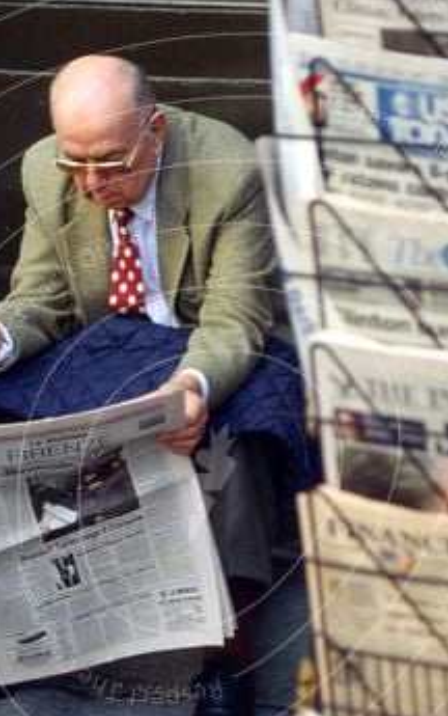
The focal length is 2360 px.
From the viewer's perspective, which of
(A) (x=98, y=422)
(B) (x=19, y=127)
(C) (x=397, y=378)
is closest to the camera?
(C) (x=397, y=378)

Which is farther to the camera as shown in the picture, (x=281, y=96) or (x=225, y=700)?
(x=225, y=700)

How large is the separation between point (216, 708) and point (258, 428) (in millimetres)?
508

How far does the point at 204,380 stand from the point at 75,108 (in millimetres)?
512

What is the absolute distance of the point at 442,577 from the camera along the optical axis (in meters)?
2.41

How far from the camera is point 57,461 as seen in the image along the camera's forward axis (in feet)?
13.1

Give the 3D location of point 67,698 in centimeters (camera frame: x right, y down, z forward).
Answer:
(-29, 64, 440)

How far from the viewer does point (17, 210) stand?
5096 millimetres

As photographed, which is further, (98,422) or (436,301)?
(98,422)

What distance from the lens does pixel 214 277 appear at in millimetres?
4247

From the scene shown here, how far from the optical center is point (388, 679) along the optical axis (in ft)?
8.15

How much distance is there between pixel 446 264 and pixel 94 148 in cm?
176

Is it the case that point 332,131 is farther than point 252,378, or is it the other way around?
point 252,378

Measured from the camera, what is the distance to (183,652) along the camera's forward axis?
4.47 m

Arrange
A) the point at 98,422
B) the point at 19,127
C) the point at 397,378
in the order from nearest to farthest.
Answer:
the point at 397,378 → the point at 98,422 → the point at 19,127

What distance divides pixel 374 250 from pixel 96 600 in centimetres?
187

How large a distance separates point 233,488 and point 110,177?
59 centimetres

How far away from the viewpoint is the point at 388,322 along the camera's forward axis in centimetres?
247

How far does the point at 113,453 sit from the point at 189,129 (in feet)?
2.13

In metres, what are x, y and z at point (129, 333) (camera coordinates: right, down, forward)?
(-0.17, -0.05, 4.31)

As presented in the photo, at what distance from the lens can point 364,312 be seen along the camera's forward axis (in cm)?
248

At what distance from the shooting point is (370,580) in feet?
8.11

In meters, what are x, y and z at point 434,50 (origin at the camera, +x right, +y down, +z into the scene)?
(0.22, -0.32, 2.46)
